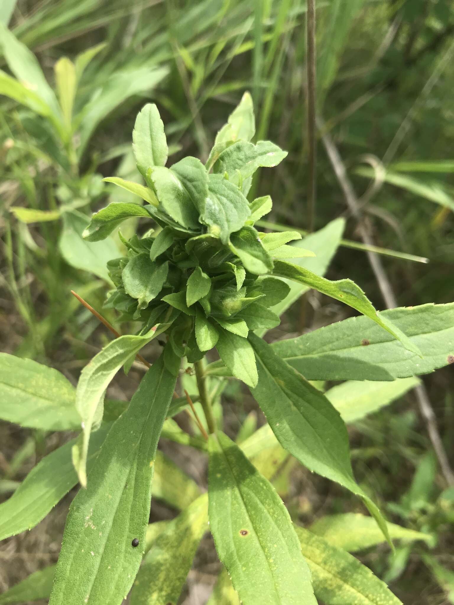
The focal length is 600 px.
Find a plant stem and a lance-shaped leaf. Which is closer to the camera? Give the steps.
Plant stem: at (204, 396), depth ≈ 22.4 cm
Lance-shaped leaf: at (305, 422), depth ≈ 19.4 cm
Compare the depths: 19.4 < 22.4
Closer to the camera: lance-shaped leaf
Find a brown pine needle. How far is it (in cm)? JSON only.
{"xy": [196, 416], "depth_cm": 22.8}
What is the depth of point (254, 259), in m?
0.162
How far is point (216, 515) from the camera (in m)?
0.195
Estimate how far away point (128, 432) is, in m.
0.189
